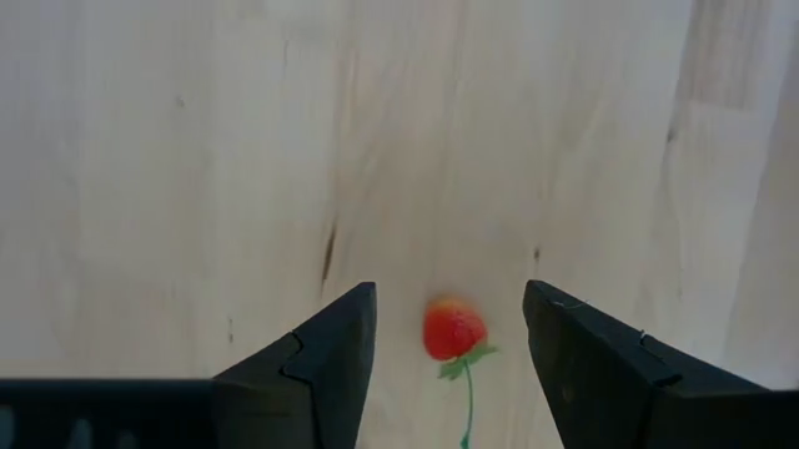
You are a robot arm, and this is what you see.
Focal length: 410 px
For the TCP to aim directly at the strawberry at (452, 331), the required in-plane correction is 10 millimetres to the right and 39 millimetres down.
In the gripper's forward direction, the gap from the tips to the strawberry at (452, 331) measures 42 millimetres.
